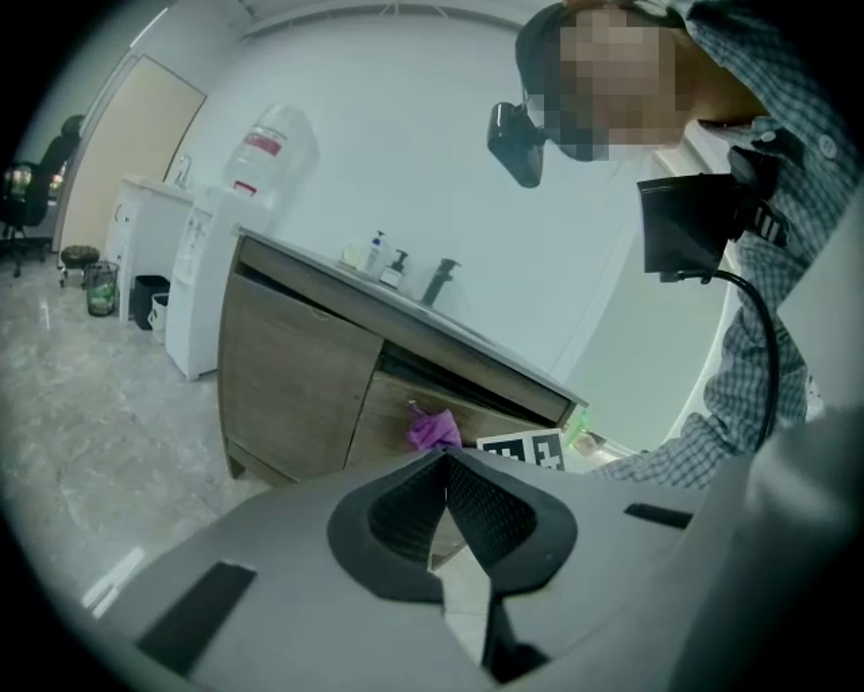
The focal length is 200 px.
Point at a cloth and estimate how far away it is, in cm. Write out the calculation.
Location: (435, 430)
Opposite edges: (412, 426), (456, 426)
Size in the image = 456 - 412 = 44 px
Real size: about 7.2 cm
Depth = focal length * real size / size in the image = 200 * 7.2 / 44 = 32.7 cm
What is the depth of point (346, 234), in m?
0.737
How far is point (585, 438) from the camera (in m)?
1.019
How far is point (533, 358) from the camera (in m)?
0.825
